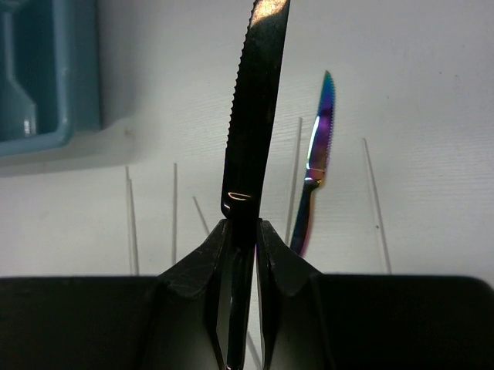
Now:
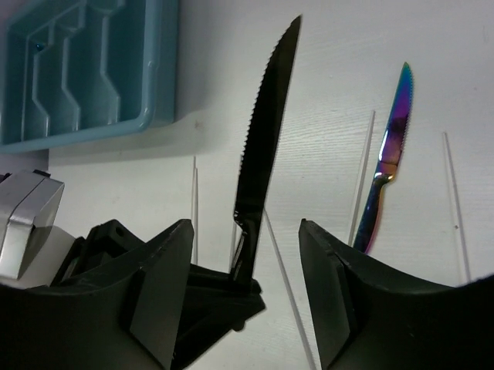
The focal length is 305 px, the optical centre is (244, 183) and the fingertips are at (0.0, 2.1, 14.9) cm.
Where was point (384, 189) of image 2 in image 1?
[314, 194]
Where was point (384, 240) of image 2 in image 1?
[317, 242]
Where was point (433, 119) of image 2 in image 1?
[353, 126]
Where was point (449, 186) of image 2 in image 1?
[370, 189]
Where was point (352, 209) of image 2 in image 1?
[286, 214]
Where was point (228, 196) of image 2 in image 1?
[164, 208]
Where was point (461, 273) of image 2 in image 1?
[383, 269]
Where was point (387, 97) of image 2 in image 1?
[311, 104]
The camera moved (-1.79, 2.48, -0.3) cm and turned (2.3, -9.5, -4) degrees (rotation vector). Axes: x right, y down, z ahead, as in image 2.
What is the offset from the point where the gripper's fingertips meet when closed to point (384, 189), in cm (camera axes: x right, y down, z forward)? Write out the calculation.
In image 1: (314, 194)
Lens distortion: small
With the camera's turn undone = (314, 194) rotated by (-2.3, 9.5, 4) degrees = (369, 214)
Parallax in y = 214 − 189 = 25 px
Pixels from centre = 214 − 183 = 31 px
Depth = (focal length × move down − pixels from centre × move ahead) ÷ parallax = (305 × 2.48 − 31 × (-0.3)) ÷ 25 = (756.4 − (-9.3)) ÷ 25 = 765.7 ÷ 25 = 30.6 cm
Right of the camera ≈ 14.2 cm
Down from the camera ≈ 0.6 cm
From the fingertips = (right, down, depth) − fingertips = (14.2, 0.6, 30.6) − (0.0, 2.1, 14.9) = (14.2, -1.5, 15.7) cm
Would the fingertips close on that exact spot? no
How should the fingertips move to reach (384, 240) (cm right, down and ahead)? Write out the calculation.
In image 1: (317, 242)
Lens distortion: small
With the camera's turn undone = (317, 242) rotated by (-2.3, 9.5, 4) degrees = (369, 266)
Parallax in y = 266 − 240 = 26 px
Pixels from centre = 266 − 183 = 83 px
Depth = (focal length × move down − pixels from centre × move ahead) ÷ parallax = (305 × 2.48 − 83 × (-0.3)) ÷ 26 = (756.4 − (-24.9)) ÷ 26 = 781.3 ÷ 26 = 30.0 cm
Right of the camera = (x − centre x) × depth ÷ focal length = (384 − 244) × 30.0 ÷ 305 = 13.8 cm
Down from the camera = (y − centre y) × depth ÷ focal length = (240 − 183) × 30.0 ÷ 305 = 5.6 cm
From the fingertips = (right, down, depth) − fingertips = (13.8, 5.6, 30.0) − (0.0, 2.1, 14.9) = (13.8, 3.5, 15.1) cm
Would the fingertips close on that exact spot? no
